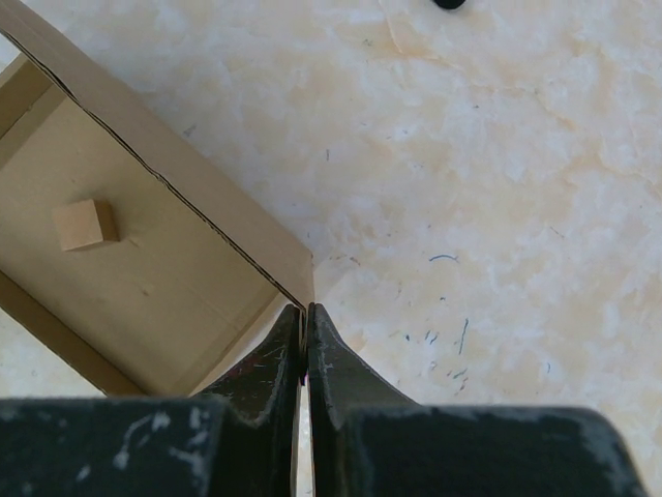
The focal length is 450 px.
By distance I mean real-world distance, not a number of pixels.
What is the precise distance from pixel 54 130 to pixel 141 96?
0.06 m

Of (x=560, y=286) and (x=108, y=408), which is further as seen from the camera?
(x=560, y=286)

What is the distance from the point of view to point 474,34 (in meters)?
0.32

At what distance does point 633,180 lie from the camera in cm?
32.8

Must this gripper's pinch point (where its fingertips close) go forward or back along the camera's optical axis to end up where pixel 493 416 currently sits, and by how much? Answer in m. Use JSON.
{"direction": "back", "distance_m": 0.116}

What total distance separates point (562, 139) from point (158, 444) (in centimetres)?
35.2

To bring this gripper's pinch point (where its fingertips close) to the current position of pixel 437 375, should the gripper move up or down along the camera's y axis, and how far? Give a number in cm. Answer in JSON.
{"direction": "down", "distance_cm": 6.4}

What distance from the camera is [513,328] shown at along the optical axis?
310mm

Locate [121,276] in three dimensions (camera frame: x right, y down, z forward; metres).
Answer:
(-0.131, 0.018, 0.275)

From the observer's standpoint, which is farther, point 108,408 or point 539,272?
point 539,272

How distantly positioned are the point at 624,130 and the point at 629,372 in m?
0.17

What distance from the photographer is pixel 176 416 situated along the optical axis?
0.105 ft

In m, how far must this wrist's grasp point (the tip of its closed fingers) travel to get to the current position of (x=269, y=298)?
0.14

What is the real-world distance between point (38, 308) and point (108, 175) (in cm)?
9.1

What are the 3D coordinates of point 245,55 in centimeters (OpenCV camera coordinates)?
(-5.7, -12.7, 29.3)

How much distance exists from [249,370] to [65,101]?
0.27 meters

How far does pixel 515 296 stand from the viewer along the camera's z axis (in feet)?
1.02

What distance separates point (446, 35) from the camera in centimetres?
31.3

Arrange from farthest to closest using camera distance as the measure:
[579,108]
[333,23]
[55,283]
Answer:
[579,108], [333,23], [55,283]

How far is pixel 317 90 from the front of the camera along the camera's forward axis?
299 millimetres

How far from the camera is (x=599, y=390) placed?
317mm

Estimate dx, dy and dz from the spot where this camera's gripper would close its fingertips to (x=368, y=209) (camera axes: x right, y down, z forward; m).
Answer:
(0.033, -0.047, 0.151)

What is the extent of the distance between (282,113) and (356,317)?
143 millimetres

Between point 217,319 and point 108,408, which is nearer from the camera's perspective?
point 108,408

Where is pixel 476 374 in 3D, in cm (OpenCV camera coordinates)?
(9.8, 8.5, 30.6)

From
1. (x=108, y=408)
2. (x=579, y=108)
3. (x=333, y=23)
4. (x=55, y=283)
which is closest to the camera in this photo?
(x=108, y=408)

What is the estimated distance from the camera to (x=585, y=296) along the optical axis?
31.9cm
